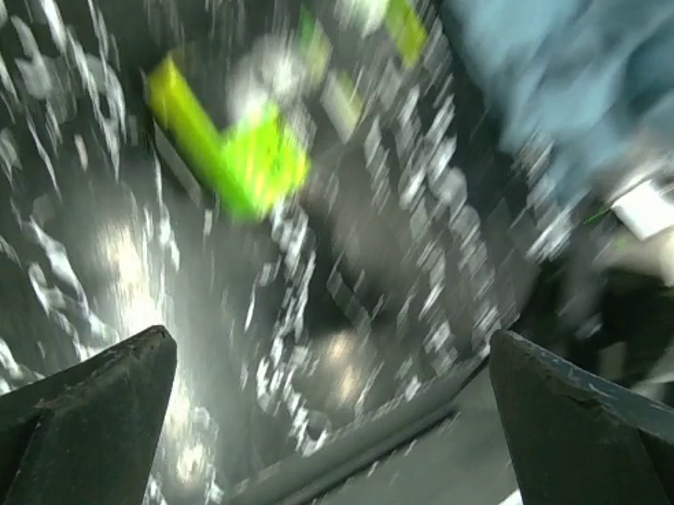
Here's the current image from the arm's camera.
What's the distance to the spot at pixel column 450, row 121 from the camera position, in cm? Around 50.9 centimeters.
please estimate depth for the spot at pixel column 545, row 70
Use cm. Estimated at 51.9 centimeters.
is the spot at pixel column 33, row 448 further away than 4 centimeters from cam yes
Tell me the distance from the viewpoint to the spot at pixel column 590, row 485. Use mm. 93 millimeters from the camera.
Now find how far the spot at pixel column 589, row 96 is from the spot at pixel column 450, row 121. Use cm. roughly 15.1 centimeters
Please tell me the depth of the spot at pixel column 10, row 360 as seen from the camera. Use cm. Its depth is about 31.6 centimeters.
